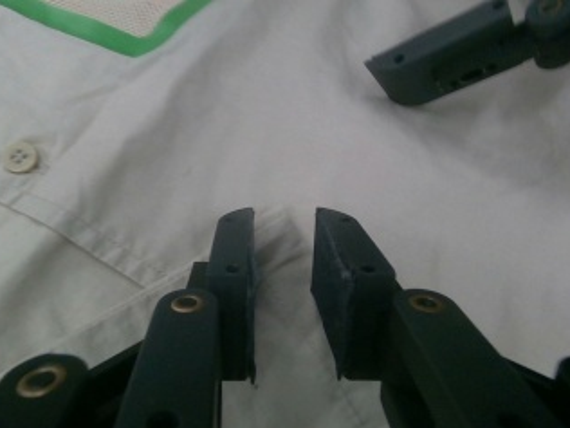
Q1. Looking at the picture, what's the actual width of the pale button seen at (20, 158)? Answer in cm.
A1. 1.1 centimetres

